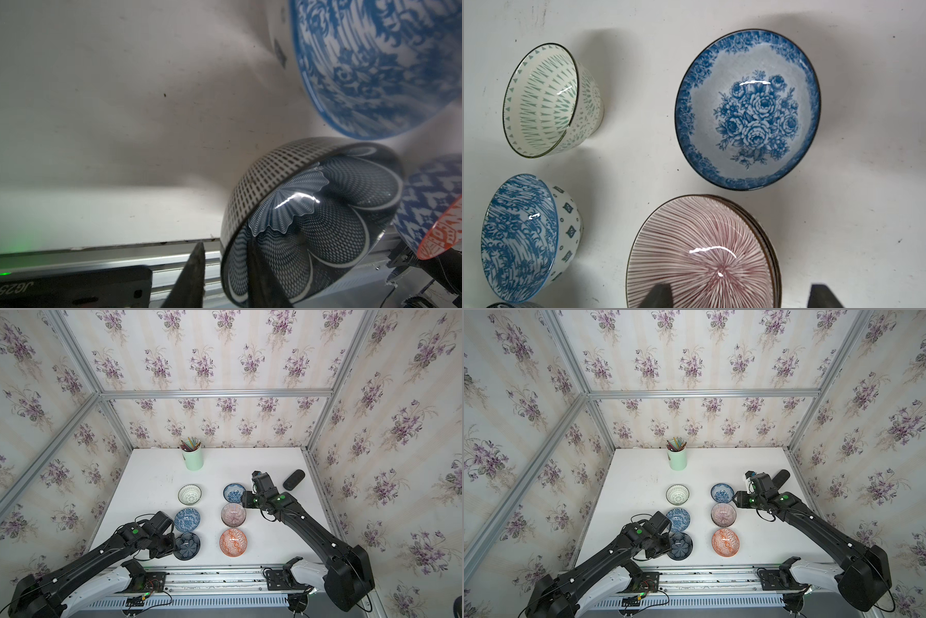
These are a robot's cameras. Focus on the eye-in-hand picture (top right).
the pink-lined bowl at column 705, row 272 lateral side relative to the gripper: Left.
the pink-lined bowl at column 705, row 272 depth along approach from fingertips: 94 mm.
